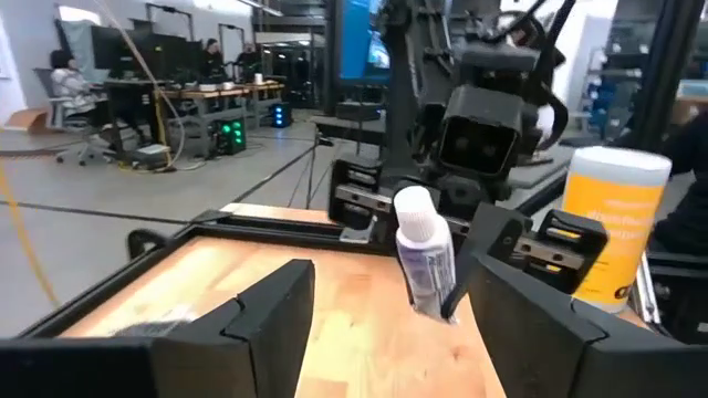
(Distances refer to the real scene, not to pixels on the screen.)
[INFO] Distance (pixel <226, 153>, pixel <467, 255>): 4.87 metres
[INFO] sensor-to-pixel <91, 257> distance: 2.19 metres
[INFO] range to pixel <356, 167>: 0.26 metres
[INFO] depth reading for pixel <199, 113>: 4.45 metres
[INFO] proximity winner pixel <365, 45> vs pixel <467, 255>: Pixel <467, 255>
